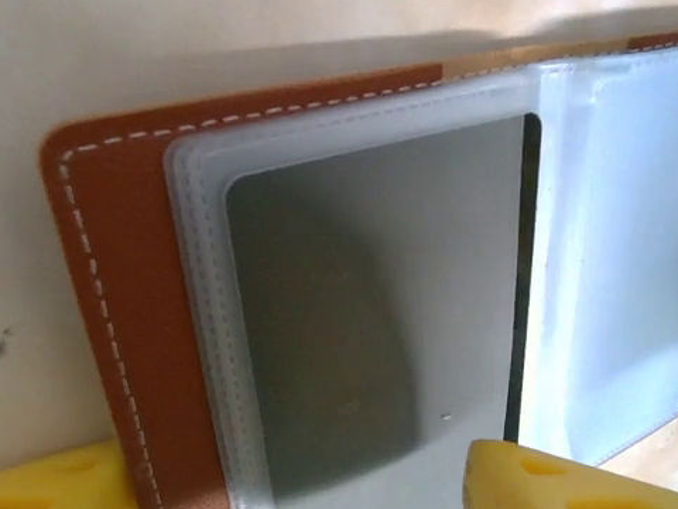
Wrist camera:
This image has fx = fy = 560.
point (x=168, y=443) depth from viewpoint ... 7.7 cm
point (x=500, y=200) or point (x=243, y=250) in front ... point (x=243, y=250)
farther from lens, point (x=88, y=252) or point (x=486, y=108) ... point (x=486, y=108)
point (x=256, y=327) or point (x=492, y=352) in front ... point (x=256, y=327)
